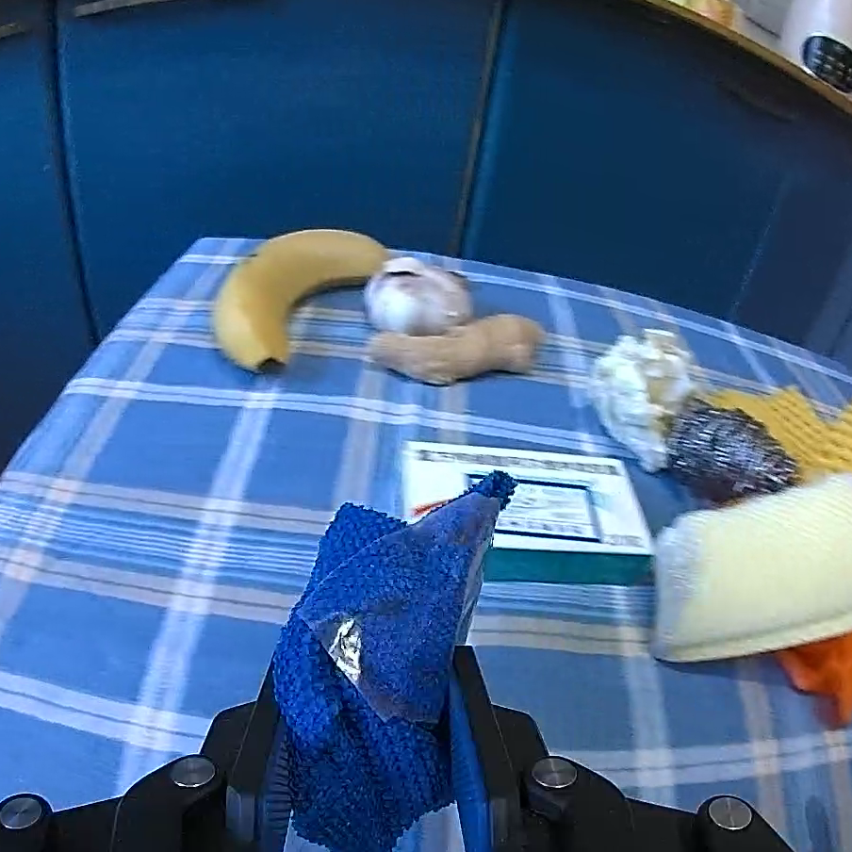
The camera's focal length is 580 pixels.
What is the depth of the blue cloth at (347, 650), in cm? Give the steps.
Real size ≈ 3.2 cm
Edge pixels: (280, 637), (449, 670)
Size in pixels = √((449 - 280)² + (670 - 637)²) = 172 px
Depth = focal length · real size / size in pixels = 580 · 3.2 / 172 = 10.8 cm
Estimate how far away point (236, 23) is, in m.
0.339
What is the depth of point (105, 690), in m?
0.159
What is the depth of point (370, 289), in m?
0.291
